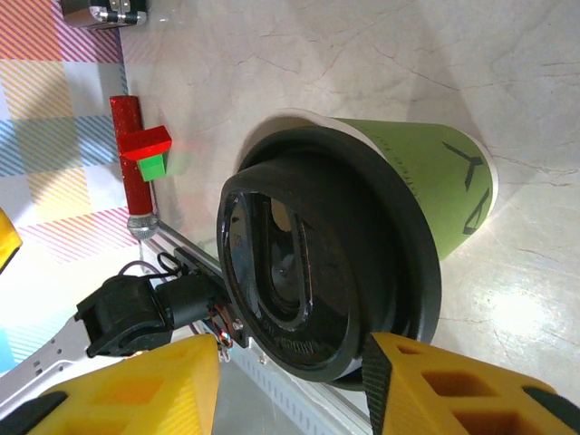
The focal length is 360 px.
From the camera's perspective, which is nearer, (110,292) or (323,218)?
(323,218)

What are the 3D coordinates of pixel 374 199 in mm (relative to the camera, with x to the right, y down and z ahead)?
(24, -5, 97)

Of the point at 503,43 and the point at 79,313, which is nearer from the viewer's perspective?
the point at 503,43

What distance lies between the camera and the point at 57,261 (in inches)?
25.45

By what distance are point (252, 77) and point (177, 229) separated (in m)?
0.304

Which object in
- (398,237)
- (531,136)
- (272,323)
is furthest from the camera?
(531,136)

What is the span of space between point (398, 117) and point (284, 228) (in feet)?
0.437

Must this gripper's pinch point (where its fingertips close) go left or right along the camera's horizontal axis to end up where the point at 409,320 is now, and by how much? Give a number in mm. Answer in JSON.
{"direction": "right", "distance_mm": 34}

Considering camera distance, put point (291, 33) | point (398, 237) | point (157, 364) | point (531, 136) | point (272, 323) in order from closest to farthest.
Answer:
point (157, 364) → point (398, 237) → point (272, 323) → point (531, 136) → point (291, 33)

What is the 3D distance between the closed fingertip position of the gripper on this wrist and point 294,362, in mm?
31

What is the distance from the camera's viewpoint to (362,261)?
0.091 m

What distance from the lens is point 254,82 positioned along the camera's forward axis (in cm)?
31.2

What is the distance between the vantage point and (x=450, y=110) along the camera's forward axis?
186 mm

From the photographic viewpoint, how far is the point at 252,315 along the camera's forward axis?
5.32 inches

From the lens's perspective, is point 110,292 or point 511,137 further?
point 110,292

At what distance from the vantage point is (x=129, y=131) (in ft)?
1.788

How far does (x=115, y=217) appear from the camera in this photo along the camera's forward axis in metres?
0.697

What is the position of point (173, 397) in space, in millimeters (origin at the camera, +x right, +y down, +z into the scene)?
(-19, 31, 61)

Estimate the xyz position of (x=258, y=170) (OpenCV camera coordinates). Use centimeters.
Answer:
(-0.8, -1.4, 10.8)

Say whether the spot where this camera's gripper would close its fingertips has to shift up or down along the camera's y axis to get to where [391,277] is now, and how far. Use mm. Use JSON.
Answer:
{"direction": "up", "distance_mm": 19}

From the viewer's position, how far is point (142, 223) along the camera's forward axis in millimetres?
581

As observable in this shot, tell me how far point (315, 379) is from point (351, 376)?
0.037 feet

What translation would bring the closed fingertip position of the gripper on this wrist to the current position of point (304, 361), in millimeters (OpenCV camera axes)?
(5, 12, 24)

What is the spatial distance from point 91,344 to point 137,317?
5.5cm

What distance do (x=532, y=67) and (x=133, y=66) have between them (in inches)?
21.03

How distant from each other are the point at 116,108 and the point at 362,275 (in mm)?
550

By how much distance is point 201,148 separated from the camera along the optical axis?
0.420 meters
